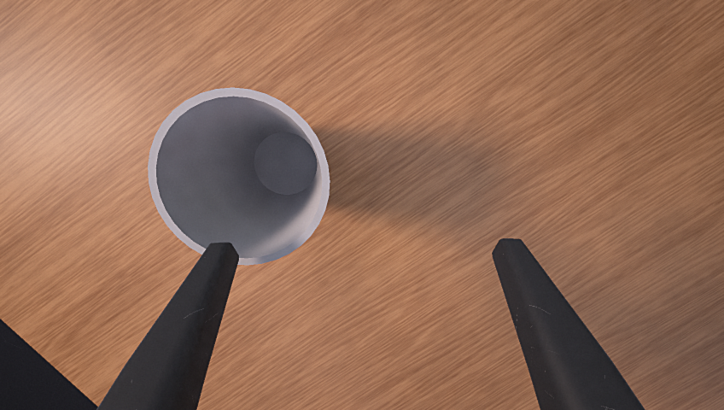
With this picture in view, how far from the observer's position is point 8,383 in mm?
406

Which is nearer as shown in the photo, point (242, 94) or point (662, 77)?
point (242, 94)

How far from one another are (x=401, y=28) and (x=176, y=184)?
0.533 ft

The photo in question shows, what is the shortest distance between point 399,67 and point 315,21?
6.0cm

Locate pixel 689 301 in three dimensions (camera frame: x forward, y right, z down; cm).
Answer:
(25.0, 26.8, 7.9)

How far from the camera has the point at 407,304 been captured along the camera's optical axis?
0.780 feet

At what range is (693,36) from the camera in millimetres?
207

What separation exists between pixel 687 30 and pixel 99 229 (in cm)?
42.5

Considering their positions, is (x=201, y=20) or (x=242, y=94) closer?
(x=242, y=94)

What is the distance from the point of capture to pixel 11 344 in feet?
1.42

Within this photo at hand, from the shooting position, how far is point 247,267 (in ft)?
0.74

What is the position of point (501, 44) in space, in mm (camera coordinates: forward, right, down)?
(202, 92, -106)

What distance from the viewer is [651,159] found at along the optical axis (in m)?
0.22

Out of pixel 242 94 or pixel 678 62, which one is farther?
pixel 678 62

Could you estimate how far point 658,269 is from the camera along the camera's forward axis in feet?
0.80

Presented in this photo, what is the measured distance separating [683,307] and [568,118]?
192 mm

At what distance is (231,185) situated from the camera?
172mm

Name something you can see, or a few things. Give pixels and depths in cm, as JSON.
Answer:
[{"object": "cup", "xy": [239, 174], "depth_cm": 18.4}]
